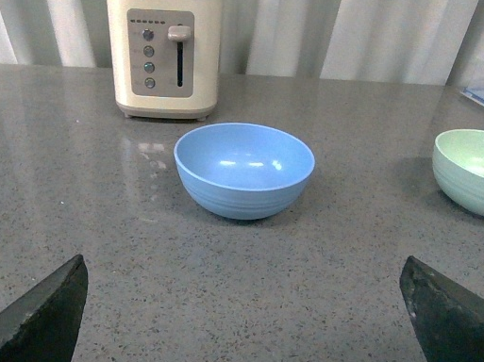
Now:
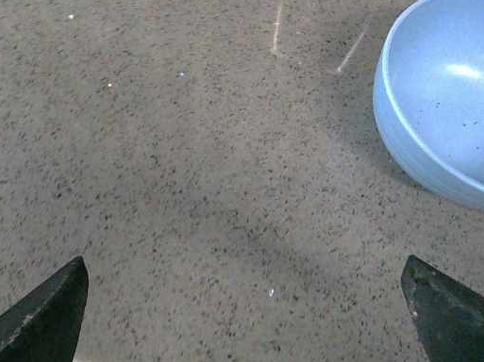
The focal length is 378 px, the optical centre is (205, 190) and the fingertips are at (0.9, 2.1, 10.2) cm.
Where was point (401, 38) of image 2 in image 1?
[183, 151]
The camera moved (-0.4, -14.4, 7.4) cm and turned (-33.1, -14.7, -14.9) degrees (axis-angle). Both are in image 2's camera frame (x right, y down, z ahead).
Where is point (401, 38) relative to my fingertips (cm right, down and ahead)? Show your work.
Same point in image 1: (183, 151)
Lens distortion: small
Corrected for the turn = (183, 151) rotated by (33.1, 14.7, 14.9) degrees = (341, -110)
Disparity in y = -110 - 38 = -148 px
Pixels from centre = -110 - 190 = -300 px
Depth = (focal length * move down - pixels from centre * move ahead) / disparity = (378 * (-14.4) - (-300) * 7.4) / (-148) = (-5443.2 - (-2220)) / (-148) = -3223.2 / (-148) = 21.8 cm
Right of the camera ≈ 11.4 cm
Down from the camera ≈ -8.9 cm
Offset = (right, down, depth) - fingertips = (11.4, -8.9, 21.8) - (0.9, 2.1, 10.2) = (10.5, -11.0, 11.6) cm
Would the fingertips close on that exact spot? no
